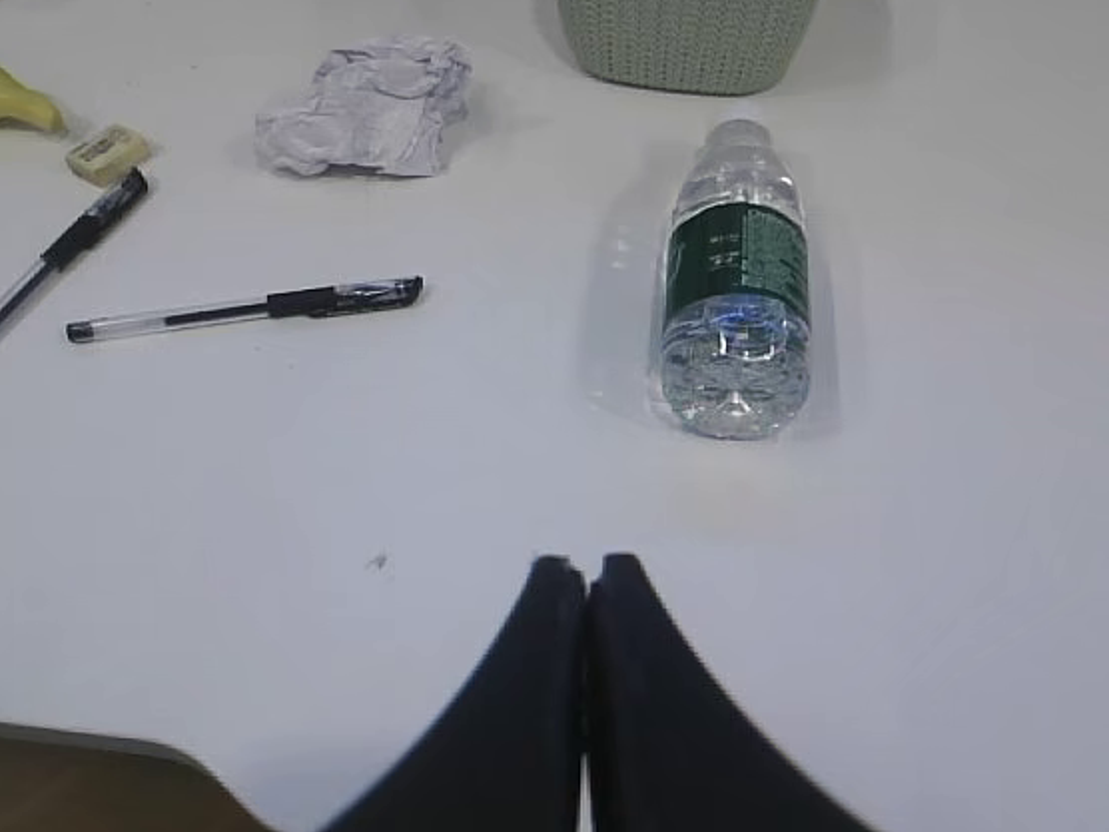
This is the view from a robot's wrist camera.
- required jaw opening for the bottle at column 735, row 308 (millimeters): 57
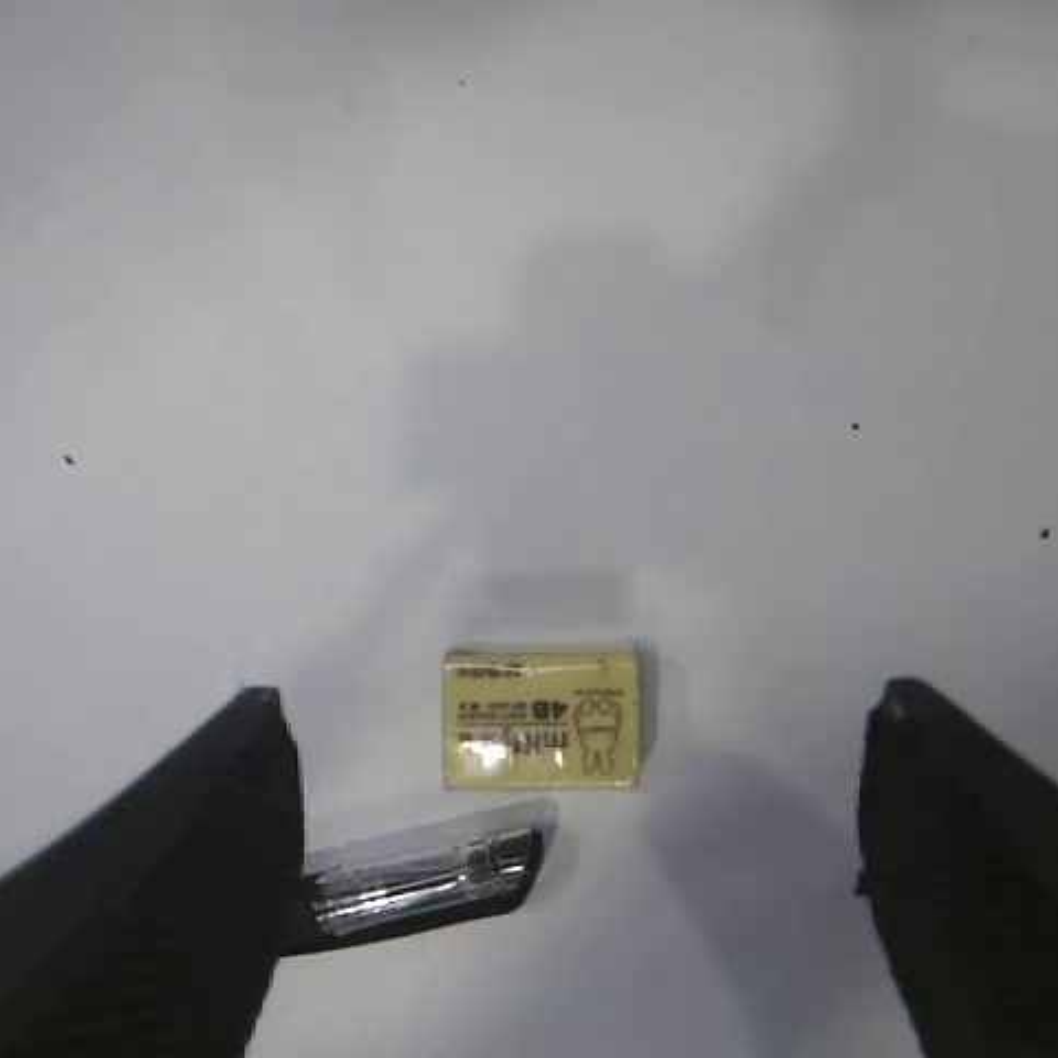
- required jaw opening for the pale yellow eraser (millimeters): 21
